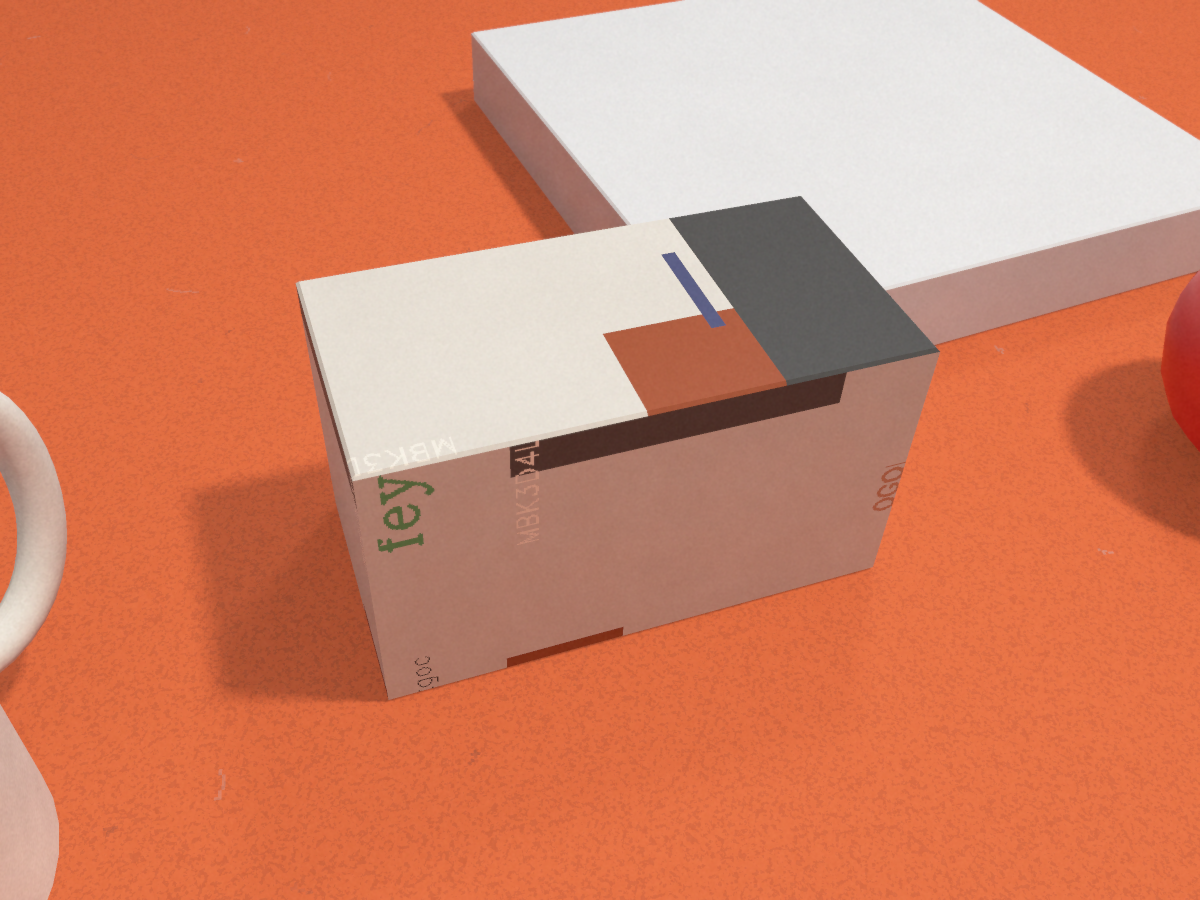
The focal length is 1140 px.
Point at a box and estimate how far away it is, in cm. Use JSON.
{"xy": [607, 431], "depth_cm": 23.6}
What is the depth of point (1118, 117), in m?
0.43
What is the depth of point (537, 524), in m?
0.25
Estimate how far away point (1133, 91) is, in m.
0.52
